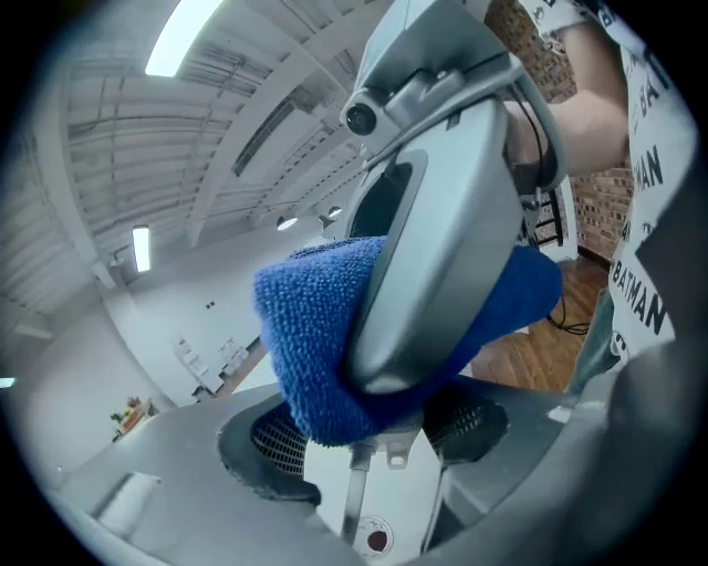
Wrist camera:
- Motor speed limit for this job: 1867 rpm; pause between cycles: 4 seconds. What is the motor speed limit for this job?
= The motor speed limit is 1867 rpm.
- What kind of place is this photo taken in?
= A large indoor room
- Please determine how far apart the surface at (x=252, y=217) and the cloth located at (x=321, y=331) are. (in metres) Just the number.
= 4.82
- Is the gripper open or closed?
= Closed on something
- camera to the surface at (x=226, y=252) distance pls
(in metres) Just the number.
= 3.22
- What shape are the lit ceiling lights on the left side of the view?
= They are long, narrow rectangles.
- What distance is the cloth located at (x=321, y=331) from the camera at in metres? Just the number.
= 0.05
- What's the camera depth reading for the surface at (x=252, y=217) in metres? Just the number.
= 3.67
